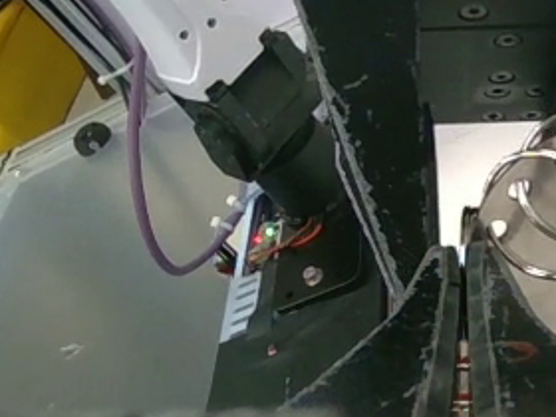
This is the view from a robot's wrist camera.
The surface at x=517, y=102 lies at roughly 184 mm from the camera.
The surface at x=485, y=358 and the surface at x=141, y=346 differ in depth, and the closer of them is the surface at x=485, y=358.
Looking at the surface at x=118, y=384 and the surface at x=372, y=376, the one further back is the surface at x=118, y=384.
